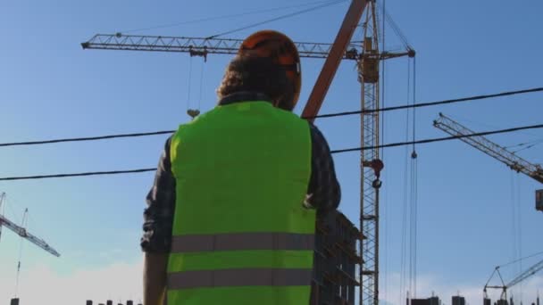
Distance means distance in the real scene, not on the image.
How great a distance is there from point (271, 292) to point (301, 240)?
0.21 metres

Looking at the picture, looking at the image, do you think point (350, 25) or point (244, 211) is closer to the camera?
point (244, 211)

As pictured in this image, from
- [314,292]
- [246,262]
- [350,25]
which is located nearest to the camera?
[246,262]

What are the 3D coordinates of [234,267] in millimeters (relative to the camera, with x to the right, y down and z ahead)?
(-118, 364, 2895)

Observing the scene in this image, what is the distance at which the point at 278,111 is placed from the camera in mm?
3129

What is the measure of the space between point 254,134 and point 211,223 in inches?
12.9

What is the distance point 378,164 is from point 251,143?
90.2 feet

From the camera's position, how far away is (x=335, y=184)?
3176 millimetres

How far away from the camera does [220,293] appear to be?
288 centimetres

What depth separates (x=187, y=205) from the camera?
3.03 metres

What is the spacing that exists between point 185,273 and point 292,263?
356 mm

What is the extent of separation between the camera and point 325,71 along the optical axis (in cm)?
3216

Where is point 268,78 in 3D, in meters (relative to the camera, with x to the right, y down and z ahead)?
(-0.01, -0.26, 3.27)

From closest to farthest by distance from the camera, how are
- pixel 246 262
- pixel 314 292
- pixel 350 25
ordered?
pixel 246 262 < pixel 314 292 < pixel 350 25

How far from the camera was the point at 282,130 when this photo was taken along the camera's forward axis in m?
3.04

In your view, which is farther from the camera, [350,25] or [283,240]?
[350,25]

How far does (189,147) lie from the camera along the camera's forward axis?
3.09 meters

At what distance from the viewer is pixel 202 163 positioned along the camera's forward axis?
3037mm

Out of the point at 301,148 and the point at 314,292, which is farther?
the point at 314,292

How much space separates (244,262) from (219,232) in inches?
5.2

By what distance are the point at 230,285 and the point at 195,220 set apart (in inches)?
10.3

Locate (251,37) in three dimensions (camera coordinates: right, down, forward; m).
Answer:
(-0.08, -0.47, 3.71)

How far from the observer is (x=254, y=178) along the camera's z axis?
296 centimetres
